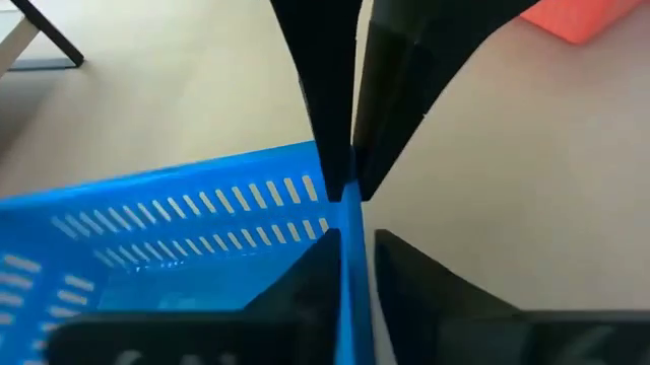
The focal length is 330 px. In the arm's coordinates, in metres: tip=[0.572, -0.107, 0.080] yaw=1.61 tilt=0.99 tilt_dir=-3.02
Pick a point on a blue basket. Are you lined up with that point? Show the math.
Blue basket: pixel (175, 238)
Spot straight below the gripper: (358, 242)
Gap right in the image ~ -0.083 m
Gap up in the image ~ 0.020 m
Image right, in the arm's axes = (cos(yaw), sin(yaw)) = (cos(1.61), sin(1.61)) = (-0.039, 0.999)
Image up, in the arm's axes = (-sin(yaw), cos(yaw)) = (-0.999, -0.039)
Move = gap right * image right + gap up * image up = -0.083 * (-0.039, 0.999) + 0.020 * (-0.999, -0.039) = (-0.017, -0.084) m
Goal = tip + move = (0.572, -0.107) + (-0.017, -0.084) = (0.555, -0.191) m
Distance to move = sqrt((-0.017)**2 + (-0.084)**2) = 0.086 m
Lined up (within 0.02 m)? 0.086 >= 0.02, so no
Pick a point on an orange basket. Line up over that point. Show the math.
Orange basket: pixel (574, 19)
Spot straight below the gripper: (358, 242)
Gap right in the image ~ 0.135 m
Gap up in the image ~ 0.143 m
Image right, in the arm's axes = (cos(yaw), sin(yaw)) = (cos(1.61), sin(1.61)) = (-0.039, 0.999)
Image up, in the arm's axes = (-sin(yaw), cos(yaw)) = (-0.999, -0.039)
Move = gap right * image right + gap up * image up = 0.135 * (-0.039, 0.999) + 0.143 * (-0.999, -0.039) = (-0.148, 0.129) m
Goal = tip + move = (0.572, -0.107) + (-0.148, 0.129) = (0.424, 0.022) m
Distance to move = sqrt((-0.148)**2 + 0.129**2) = 0.196 m
Lined up already (within 0.02 m)? 0.196 >= 0.02, so no
